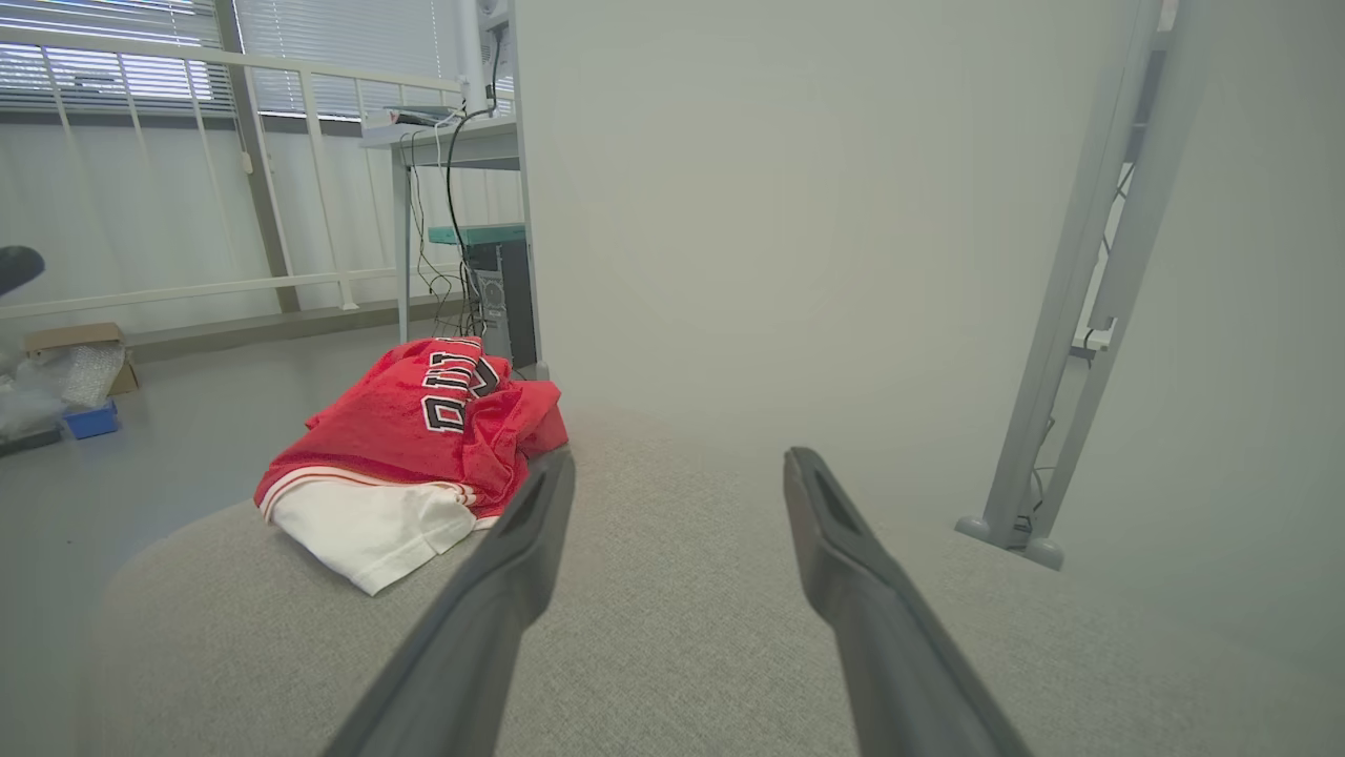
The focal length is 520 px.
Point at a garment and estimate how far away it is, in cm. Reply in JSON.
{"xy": [409, 452], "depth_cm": 35.6}
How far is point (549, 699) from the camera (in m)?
0.242
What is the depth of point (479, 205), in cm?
250.8
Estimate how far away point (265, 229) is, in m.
2.088
